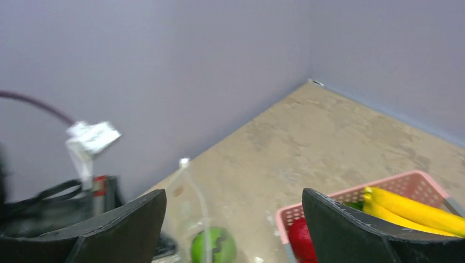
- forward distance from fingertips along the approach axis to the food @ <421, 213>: 11.3 centimeters.
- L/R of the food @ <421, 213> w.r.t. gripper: Right.
